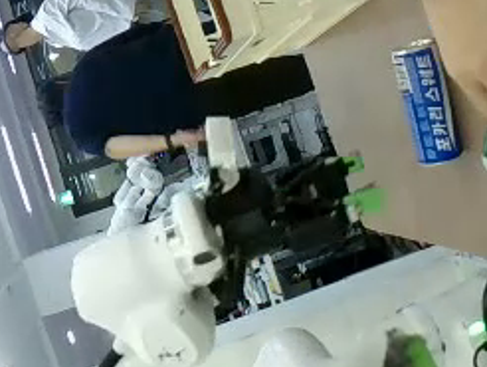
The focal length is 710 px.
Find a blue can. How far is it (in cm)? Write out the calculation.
Position in the image: (418, 68)
Edge pixels: (411, 45), (444, 162)
Span in pixels = sqrt((444 - 411)**2 + (162 - 45)**2) = 122 px
True span ~ 13.5 cm
Distance from the camera = focal length * true span / span in pixels = 710 * 13.5 / 122 = 78.6 cm
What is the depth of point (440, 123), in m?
0.758
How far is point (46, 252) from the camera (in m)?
5.645
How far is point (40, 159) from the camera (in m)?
6.260
